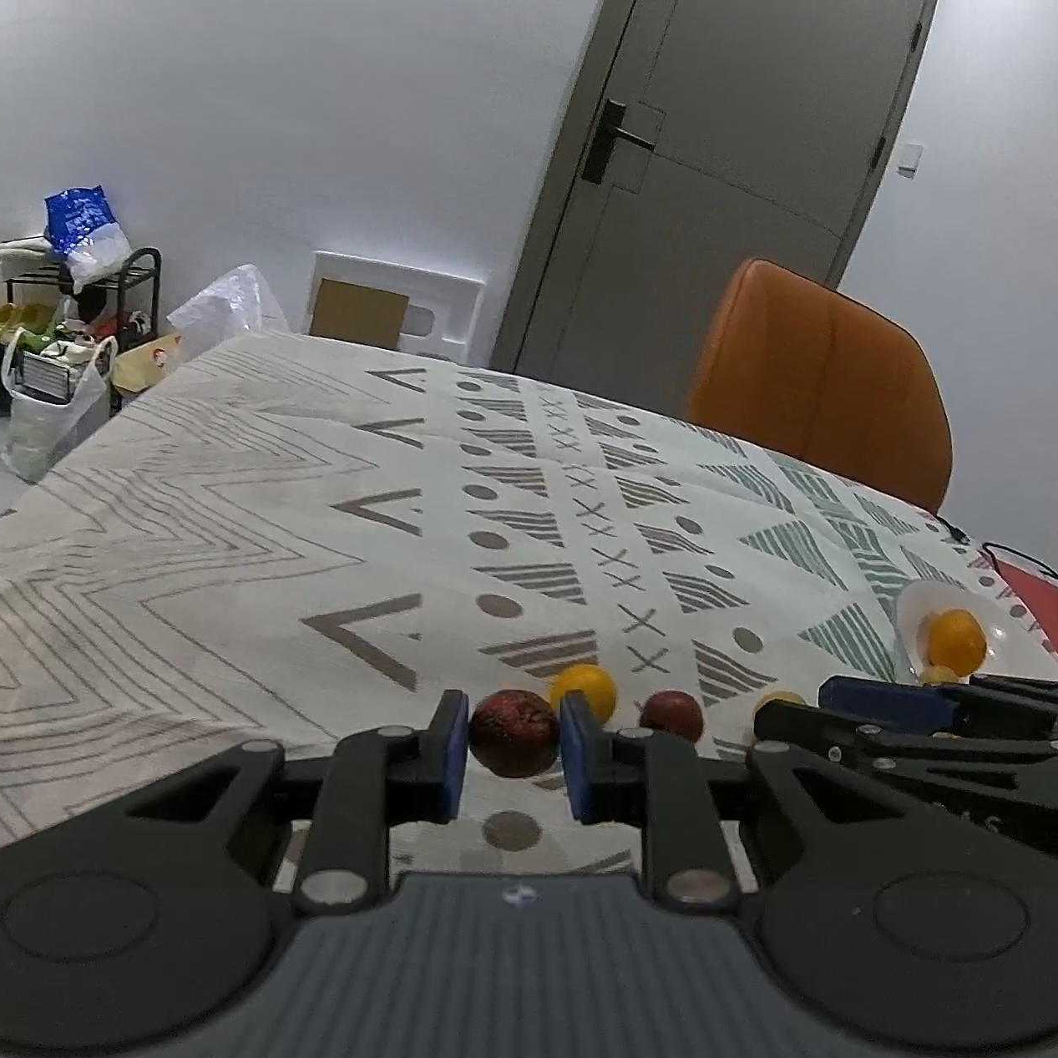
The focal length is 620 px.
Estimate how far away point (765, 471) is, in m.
0.471
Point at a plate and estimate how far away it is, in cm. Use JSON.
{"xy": [1013, 650], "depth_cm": 31.4}
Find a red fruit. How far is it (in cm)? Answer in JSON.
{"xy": [512, 729], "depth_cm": 14.1}
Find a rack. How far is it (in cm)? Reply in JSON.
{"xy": [140, 269], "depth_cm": 134.4}
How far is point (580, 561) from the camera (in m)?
0.293
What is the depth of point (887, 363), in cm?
74.9
